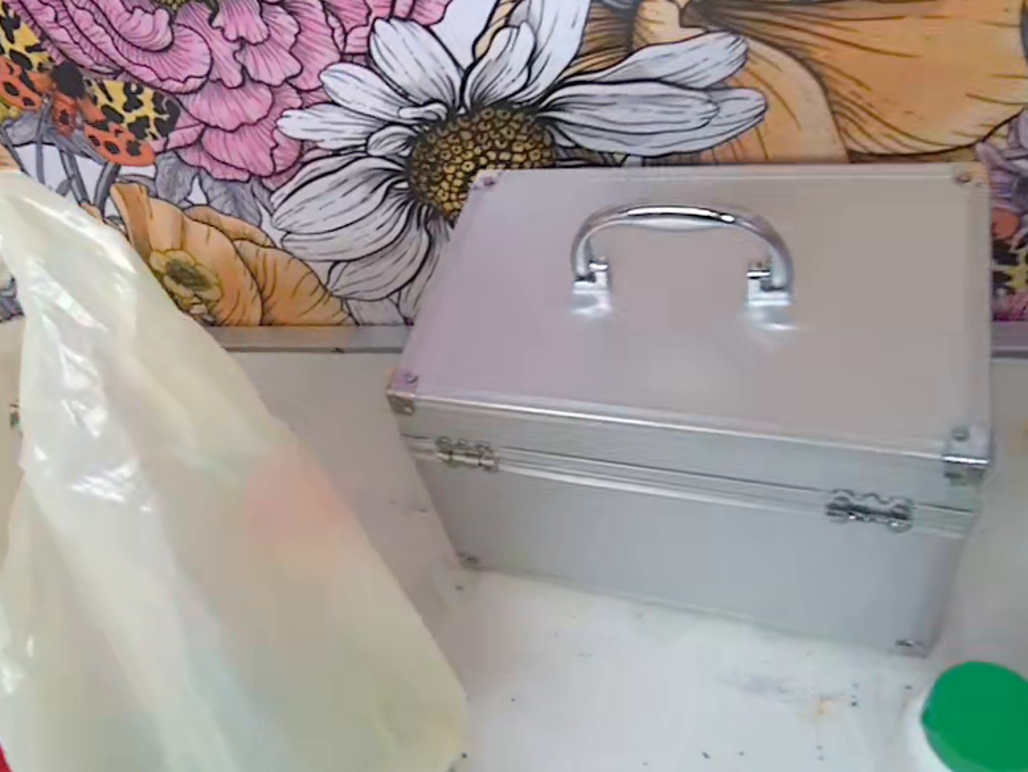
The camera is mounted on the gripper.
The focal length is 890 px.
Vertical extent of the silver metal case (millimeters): 171
